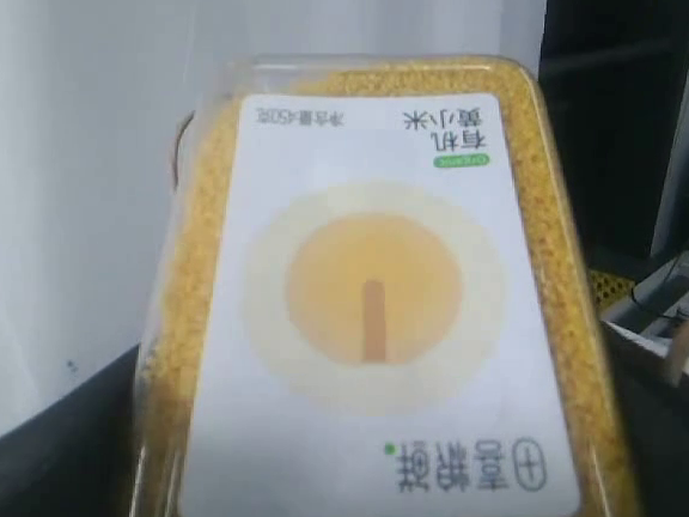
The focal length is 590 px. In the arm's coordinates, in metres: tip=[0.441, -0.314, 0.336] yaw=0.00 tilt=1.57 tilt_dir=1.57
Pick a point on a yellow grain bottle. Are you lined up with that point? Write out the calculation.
Yellow grain bottle: pixel (378, 304)
Going straight down, the gripper lands at: (372, 374)
Gap right in the picture: about 0.001 m
Gap up in the picture: about -0.019 m, ignoring height (the point only appears above the landing spot because of the viewpoint)
Picture right, in the arm's axes = (cos(yaw), sin(yaw)) = (cos(0.00), sin(0.00)) = (1.000, 0.000)
Picture up, in the arm's axes = (-sin(yaw), cos(yaw)) = (0.000, 1.000)
Move = gap right * picture right + gap up * picture up = 0.001 * (1.000, 0.000) + (-0.019) * (0.000, 1.000) = (0.001, -0.019) m
Target = tip + move = (0.441, -0.314) + (0.001, -0.019) = (0.442, -0.333) m
Length of the move = sqrt(0.001^2 + (-0.019)^2) = 0.019 m
Lined up (within 0.02 m)? 0.019 < 0.02, so yes
